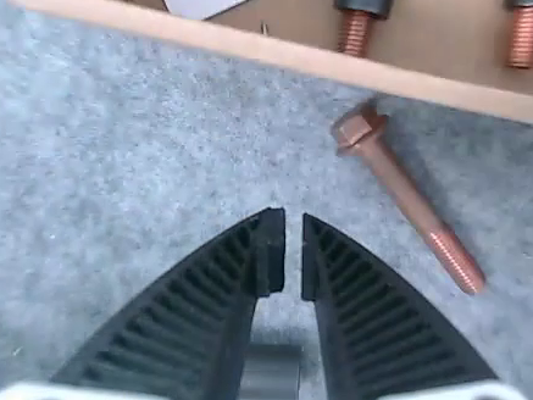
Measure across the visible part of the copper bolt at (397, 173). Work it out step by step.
Physical size: about 7.0 cm
Opposite edges: (346, 114), (479, 266)
Size in pixels = sqrt((479 - 346)^2 + (266 - 114)^2) = 202 px
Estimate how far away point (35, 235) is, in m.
0.187
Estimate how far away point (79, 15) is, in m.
0.114
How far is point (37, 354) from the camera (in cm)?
19.3
